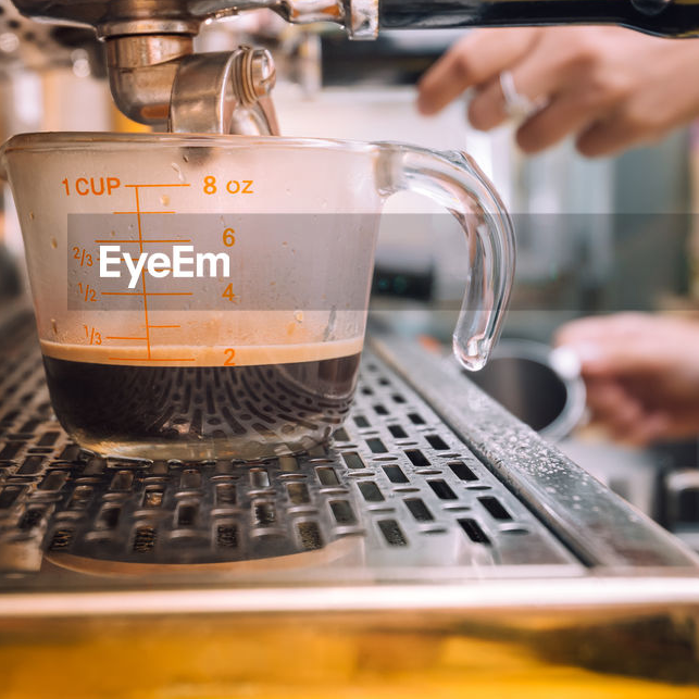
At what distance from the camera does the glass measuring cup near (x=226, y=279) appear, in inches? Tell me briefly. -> The distance between the lens and the glass measuring cup near (x=226, y=279) is 12.2 in.
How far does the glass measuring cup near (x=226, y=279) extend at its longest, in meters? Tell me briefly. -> The estimated length of the glass measuring cup near (x=226, y=279) is 0.117 m.
